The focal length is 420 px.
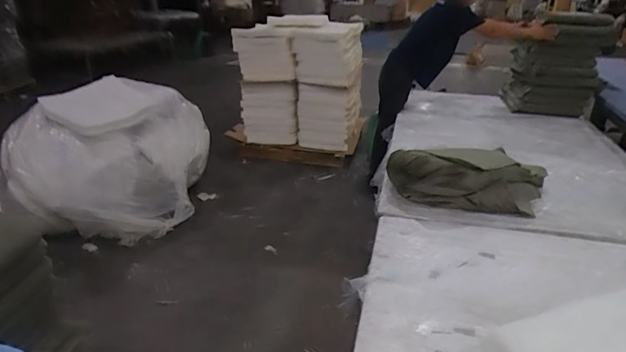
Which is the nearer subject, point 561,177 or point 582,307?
point 582,307

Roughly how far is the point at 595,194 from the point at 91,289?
227.1cm

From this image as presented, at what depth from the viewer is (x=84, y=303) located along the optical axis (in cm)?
188.6

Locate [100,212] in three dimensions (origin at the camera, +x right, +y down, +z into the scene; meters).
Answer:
(-1.105, 0.191, 2.187)

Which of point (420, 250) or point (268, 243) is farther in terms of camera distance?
point (268, 243)

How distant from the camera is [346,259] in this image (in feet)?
7.559

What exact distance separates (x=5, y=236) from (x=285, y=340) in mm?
1104

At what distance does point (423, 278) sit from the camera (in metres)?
1.217

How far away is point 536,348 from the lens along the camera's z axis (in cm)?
88.1

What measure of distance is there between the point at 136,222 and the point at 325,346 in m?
1.244

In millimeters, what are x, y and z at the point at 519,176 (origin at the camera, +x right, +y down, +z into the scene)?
(776, 3, 1561)

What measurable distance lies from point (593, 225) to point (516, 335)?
0.807 m

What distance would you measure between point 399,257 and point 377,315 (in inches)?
10.43

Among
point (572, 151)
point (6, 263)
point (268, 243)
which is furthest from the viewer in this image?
point (268, 243)

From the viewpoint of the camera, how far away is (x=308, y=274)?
221.3 centimetres

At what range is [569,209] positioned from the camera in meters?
1.571

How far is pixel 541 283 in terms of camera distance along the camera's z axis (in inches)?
48.37

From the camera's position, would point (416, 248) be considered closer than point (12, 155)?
Yes

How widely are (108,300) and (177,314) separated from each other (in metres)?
0.337

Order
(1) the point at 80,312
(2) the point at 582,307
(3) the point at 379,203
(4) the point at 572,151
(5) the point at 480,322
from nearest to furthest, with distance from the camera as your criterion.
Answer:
(2) the point at 582,307, (5) the point at 480,322, (3) the point at 379,203, (1) the point at 80,312, (4) the point at 572,151

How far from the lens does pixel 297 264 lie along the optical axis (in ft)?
7.573

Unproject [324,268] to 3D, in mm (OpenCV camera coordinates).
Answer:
(63, 498, 2245)

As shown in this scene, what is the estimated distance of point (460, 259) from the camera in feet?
4.276
